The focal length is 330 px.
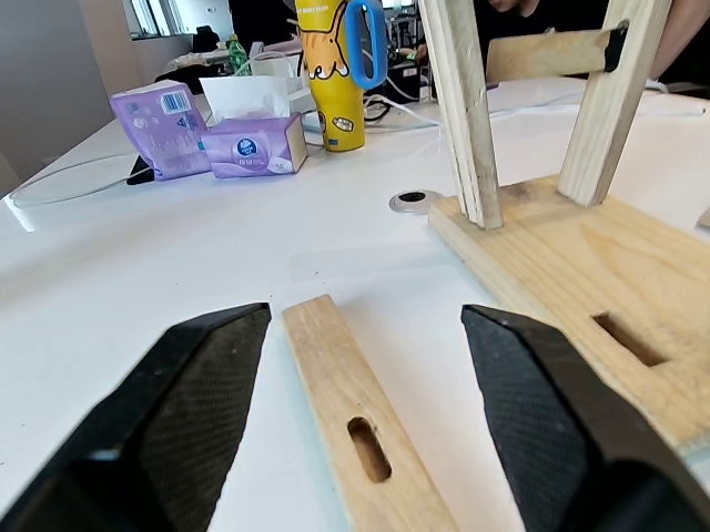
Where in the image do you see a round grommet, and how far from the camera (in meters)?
[413, 201], 0.350 meters

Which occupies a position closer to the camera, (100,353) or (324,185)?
(100,353)

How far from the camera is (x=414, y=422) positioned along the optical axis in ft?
0.533

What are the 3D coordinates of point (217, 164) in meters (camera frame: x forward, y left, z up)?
(0.467, 0.200, 0.175)

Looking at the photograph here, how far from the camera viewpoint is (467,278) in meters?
0.244

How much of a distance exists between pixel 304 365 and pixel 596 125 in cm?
26.9

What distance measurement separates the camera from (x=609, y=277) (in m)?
0.198

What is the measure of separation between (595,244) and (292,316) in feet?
0.670

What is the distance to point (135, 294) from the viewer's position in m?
0.272

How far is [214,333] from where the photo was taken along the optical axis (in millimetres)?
70

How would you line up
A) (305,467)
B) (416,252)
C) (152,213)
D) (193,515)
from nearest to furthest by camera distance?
(193,515)
(305,467)
(416,252)
(152,213)

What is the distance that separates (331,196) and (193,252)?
0.161 metres

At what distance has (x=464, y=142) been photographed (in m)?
0.222

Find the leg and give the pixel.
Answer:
(356, 432)

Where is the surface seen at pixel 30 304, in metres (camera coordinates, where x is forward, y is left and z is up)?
(0.274, 0.272, -0.011)

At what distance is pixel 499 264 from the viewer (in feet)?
0.711

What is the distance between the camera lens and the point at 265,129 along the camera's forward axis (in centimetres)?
44.0

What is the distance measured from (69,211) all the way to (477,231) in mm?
507
